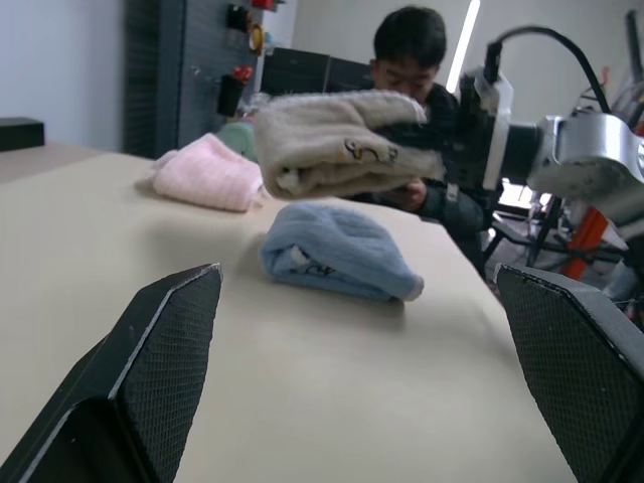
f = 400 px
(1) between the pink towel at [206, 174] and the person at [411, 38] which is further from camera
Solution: person
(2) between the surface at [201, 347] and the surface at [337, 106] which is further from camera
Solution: surface at [337, 106]
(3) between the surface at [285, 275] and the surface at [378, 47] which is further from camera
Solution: surface at [378, 47]
